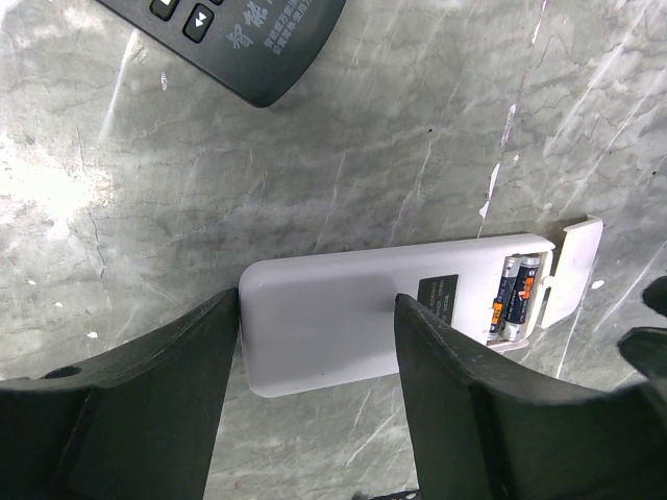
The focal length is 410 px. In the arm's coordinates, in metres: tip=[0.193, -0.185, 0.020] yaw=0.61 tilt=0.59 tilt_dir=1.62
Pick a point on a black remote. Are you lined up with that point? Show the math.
Black remote: pixel (255, 46)
Going straight down, the gripper lands at: (315, 301)
Gap right in the picture ≈ -0.019 m
Gap up in the picture ≈ 0.083 m
Picture right, in the arm's axes = (cos(yaw), sin(yaw)) = (cos(0.61), sin(0.61)) = (0.820, 0.573)
Picture up, in the arm's axes = (-sin(yaw), cos(yaw)) = (-0.573, 0.820)
Move = gap right * picture right + gap up * picture up = -0.019 * (0.820, 0.573) + 0.083 * (-0.573, 0.820) = (-0.063, 0.057) m
New position = tip + move = (0.193, -0.185) + (-0.063, 0.057) = (0.130, -0.128) m
Length of the move = sqrt((-0.063)^2 + 0.057^2) = 0.085 m
Lined up (within 0.02 m)? 0.085 >= 0.02, so no
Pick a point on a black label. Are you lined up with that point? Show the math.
Black label: pixel (436, 294)
Going straight down, the gripper lands at: (315, 301)
Gap right in the picture ≈ 0.046 m
Gap up in the picture ≈ 0.000 m
Picture right, in the arm's axes = (cos(yaw), sin(yaw)) = (cos(0.61), sin(0.61)) = (0.820, 0.573)
Picture up, in the arm's axes = (-sin(yaw), cos(yaw)) = (-0.573, 0.820)
Move = gap right * picture right + gap up * picture up = 0.046 * (0.820, 0.573) + 0.000 * (-0.573, 0.820) = (0.038, 0.026) m
New position = tip + move = (0.193, -0.185) + (0.038, 0.026) = (0.231, -0.159) m
Length of the move = sqrt(0.038^2 + 0.026^2) = 0.046 m
Lined up (within 0.02 m)? 0.046 >= 0.02, so no
